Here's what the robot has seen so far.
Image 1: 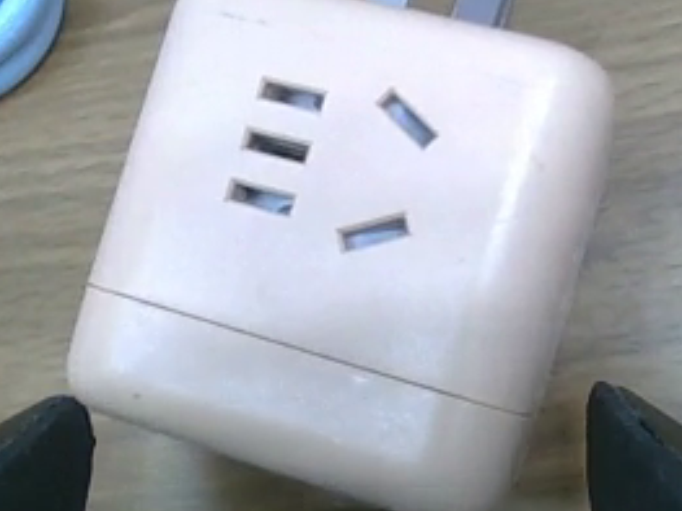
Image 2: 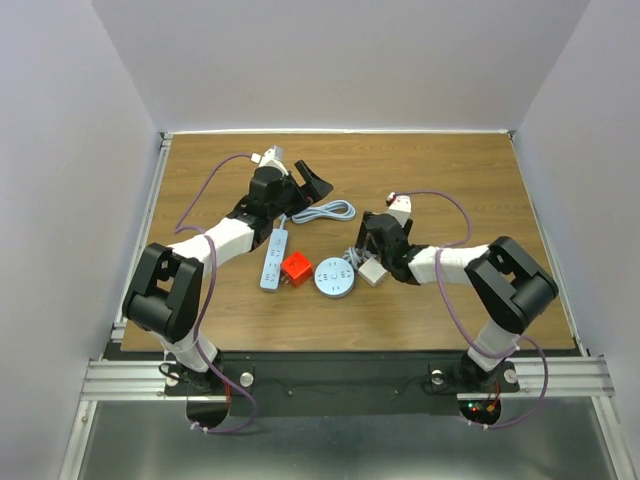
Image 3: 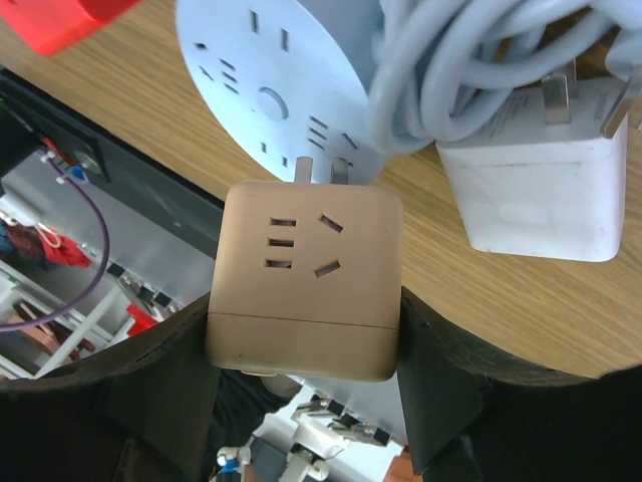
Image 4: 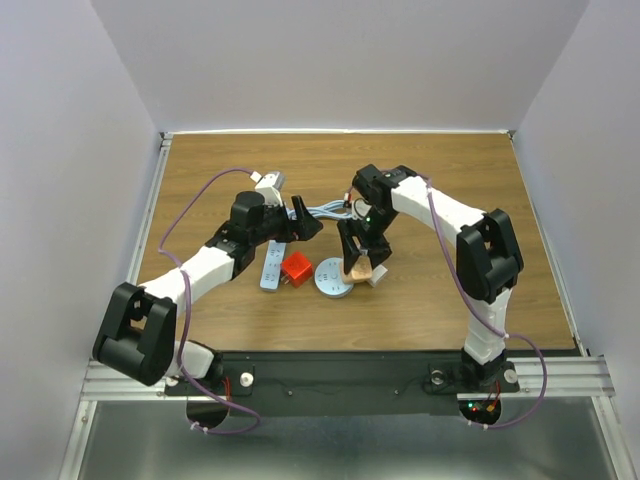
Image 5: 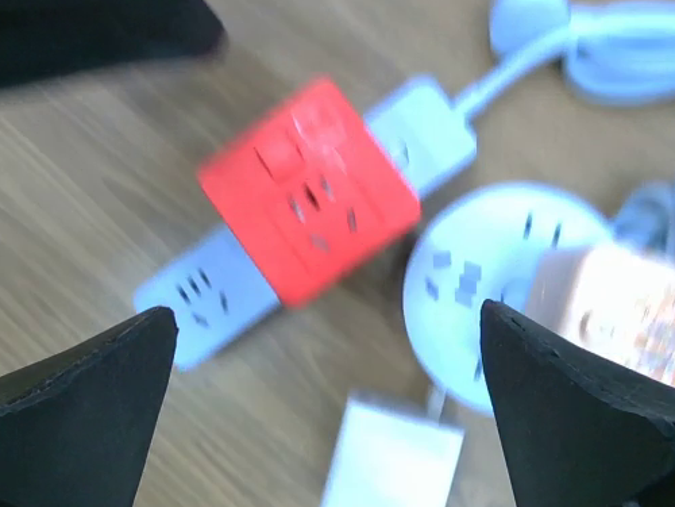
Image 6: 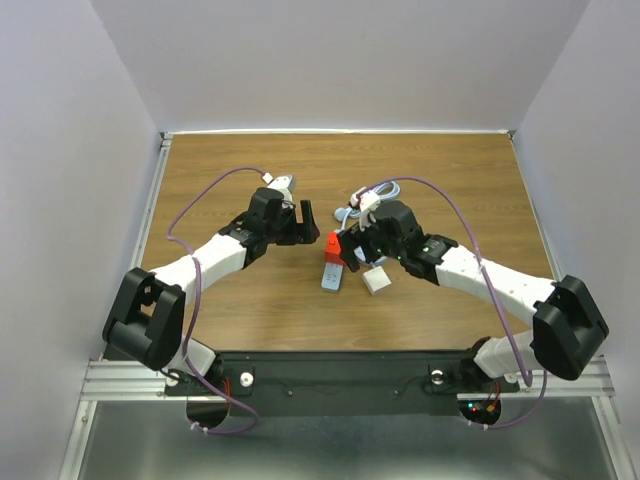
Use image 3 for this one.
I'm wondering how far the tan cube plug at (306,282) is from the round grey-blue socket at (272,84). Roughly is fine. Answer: about 0.08m
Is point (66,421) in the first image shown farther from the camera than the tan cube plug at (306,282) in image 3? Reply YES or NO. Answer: YES
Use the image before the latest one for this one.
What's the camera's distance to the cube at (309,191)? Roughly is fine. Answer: about 0.18m
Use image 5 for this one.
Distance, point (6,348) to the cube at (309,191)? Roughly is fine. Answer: about 0.20m
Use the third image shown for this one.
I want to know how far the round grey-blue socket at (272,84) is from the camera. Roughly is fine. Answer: about 0.15m
